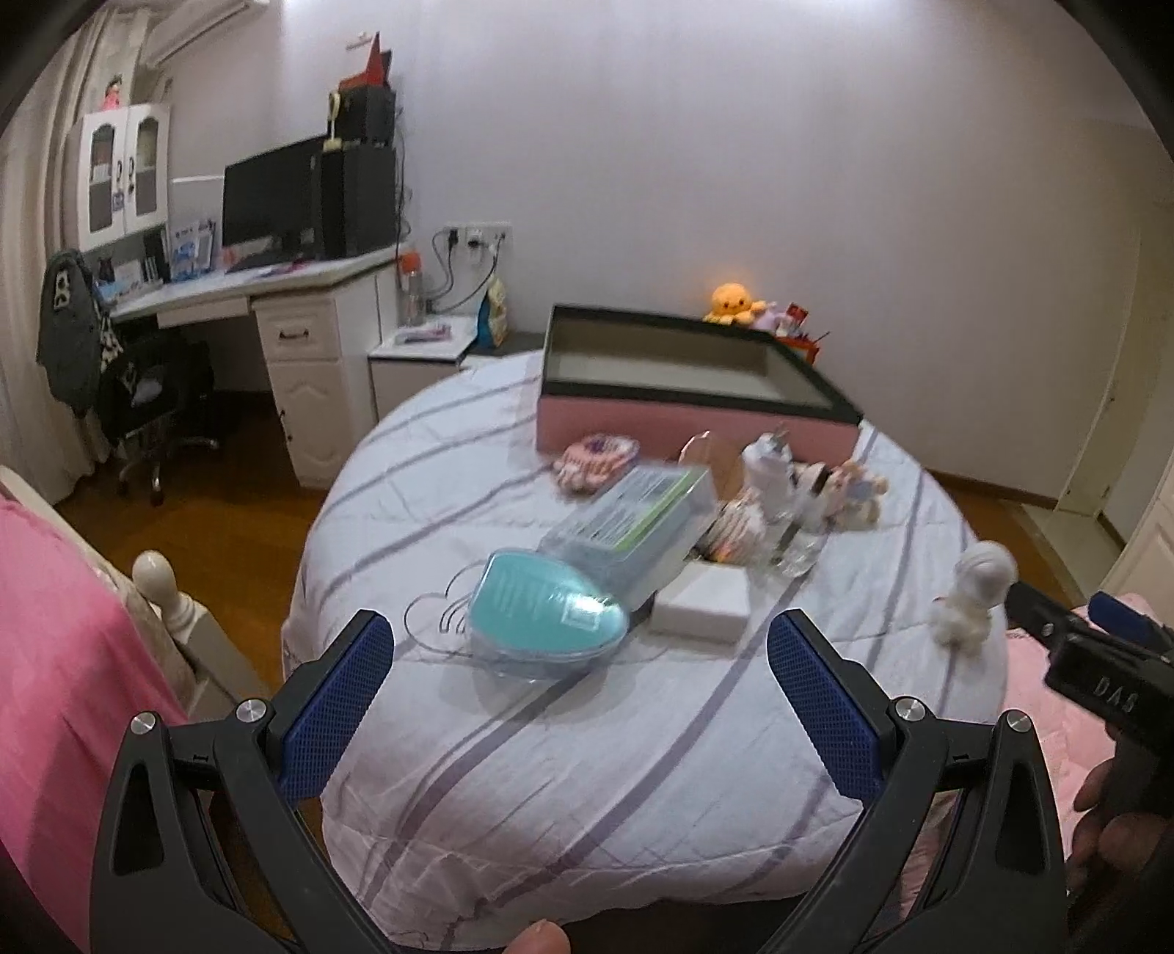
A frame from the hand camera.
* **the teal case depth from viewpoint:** 7.4 inches
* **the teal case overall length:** 2.7 inches
